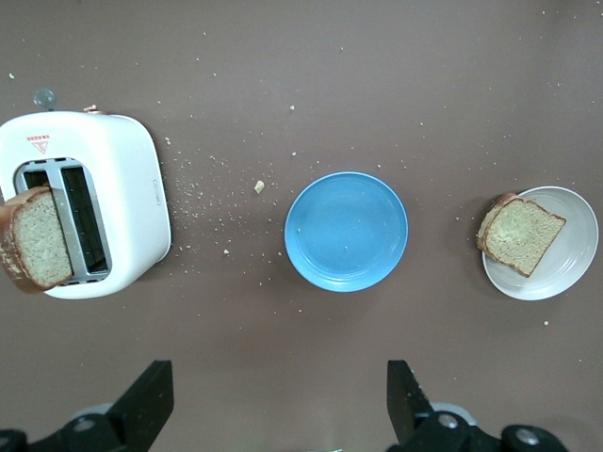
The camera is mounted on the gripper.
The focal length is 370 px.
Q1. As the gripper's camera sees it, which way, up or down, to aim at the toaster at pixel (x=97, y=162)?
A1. up

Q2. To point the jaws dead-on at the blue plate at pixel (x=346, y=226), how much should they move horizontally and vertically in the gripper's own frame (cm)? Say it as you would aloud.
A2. right: eight centimetres, up: three centimetres

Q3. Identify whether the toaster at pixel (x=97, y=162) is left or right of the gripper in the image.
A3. left

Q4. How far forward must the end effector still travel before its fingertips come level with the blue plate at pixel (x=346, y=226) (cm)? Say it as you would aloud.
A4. forty-four centimetres

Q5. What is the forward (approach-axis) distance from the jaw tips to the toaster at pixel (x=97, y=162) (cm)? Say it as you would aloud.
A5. twenty-five centimetres

